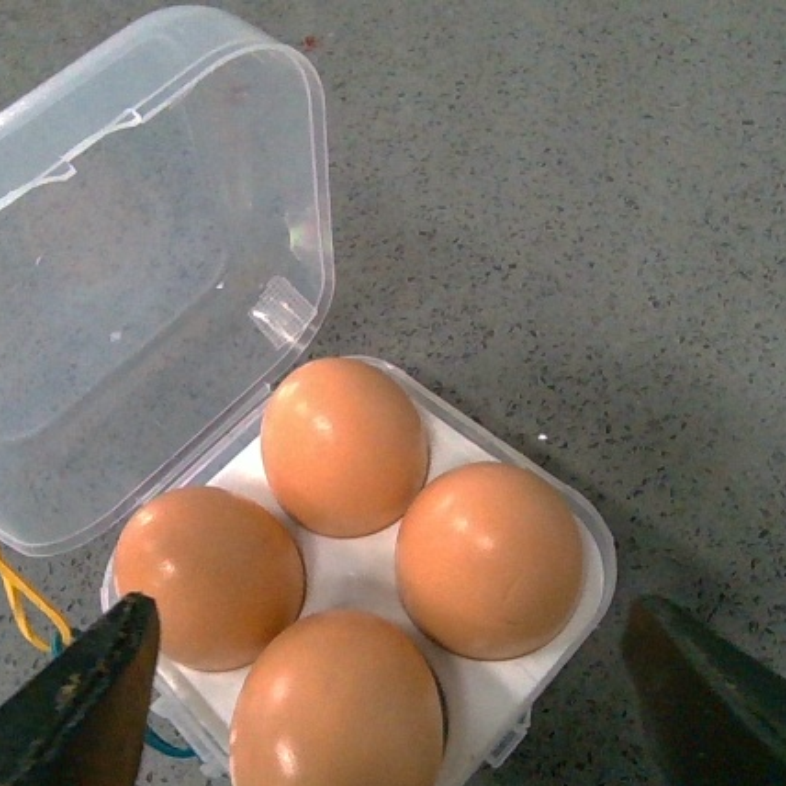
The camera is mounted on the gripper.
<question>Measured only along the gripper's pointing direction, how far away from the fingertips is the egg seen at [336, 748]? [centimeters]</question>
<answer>0.8</answer>
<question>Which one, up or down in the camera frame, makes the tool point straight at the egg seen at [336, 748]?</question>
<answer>down</answer>
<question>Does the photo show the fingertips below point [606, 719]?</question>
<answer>no</answer>
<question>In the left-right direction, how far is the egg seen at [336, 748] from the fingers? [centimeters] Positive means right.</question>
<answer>-0.5</answer>
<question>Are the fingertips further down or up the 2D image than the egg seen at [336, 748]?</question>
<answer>up</answer>
